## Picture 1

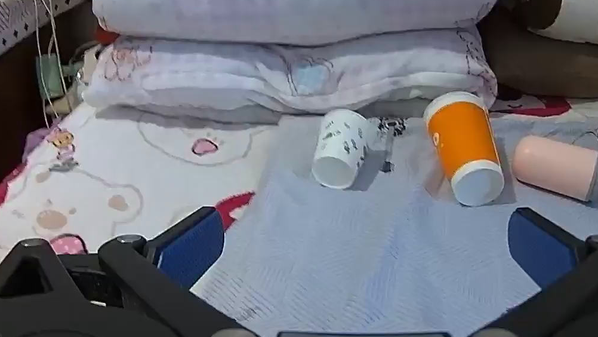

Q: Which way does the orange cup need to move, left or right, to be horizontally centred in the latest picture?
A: left
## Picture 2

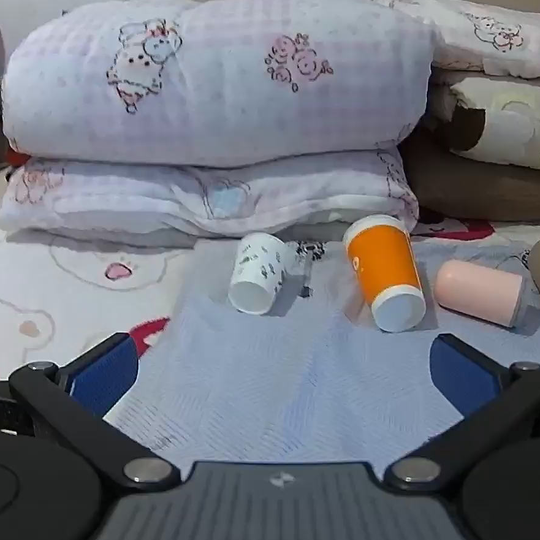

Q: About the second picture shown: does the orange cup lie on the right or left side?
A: right
